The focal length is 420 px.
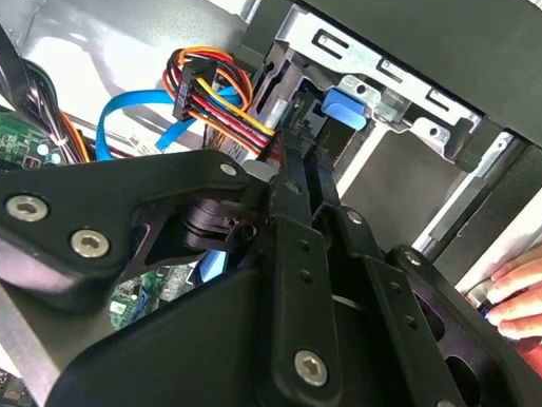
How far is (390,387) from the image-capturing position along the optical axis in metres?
0.077

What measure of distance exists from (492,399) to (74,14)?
30.1cm

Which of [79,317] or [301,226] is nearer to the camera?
[79,317]

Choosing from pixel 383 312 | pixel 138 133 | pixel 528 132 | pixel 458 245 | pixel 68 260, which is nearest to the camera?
pixel 68 260

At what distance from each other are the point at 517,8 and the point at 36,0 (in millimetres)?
220

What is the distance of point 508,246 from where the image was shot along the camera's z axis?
0.416 m

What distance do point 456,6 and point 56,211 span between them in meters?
0.126

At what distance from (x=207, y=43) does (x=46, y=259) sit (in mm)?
253

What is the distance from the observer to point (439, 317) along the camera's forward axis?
11.0cm

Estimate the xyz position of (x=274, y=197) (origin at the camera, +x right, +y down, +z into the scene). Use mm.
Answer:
(1, -2, 111)

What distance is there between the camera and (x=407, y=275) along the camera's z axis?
0.118 m

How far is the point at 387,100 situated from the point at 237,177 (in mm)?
78

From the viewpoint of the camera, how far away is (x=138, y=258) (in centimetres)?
9.9

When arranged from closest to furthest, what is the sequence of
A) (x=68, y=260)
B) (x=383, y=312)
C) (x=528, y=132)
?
(x=68, y=260)
(x=383, y=312)
(x=528, y=132)

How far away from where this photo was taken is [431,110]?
0.149 meters

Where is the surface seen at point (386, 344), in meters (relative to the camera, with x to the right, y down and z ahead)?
(0.022, 0.027, 0.082)

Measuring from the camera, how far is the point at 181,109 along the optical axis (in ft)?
0.520

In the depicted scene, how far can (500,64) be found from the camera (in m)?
0.138

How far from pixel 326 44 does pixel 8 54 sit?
0.130 meters

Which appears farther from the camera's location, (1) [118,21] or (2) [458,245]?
(1) [118,21]

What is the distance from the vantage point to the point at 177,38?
284mm

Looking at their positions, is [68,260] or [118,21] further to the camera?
[118,21]

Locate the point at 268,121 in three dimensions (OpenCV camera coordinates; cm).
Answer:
(-0.1, -3.3, 16.6)
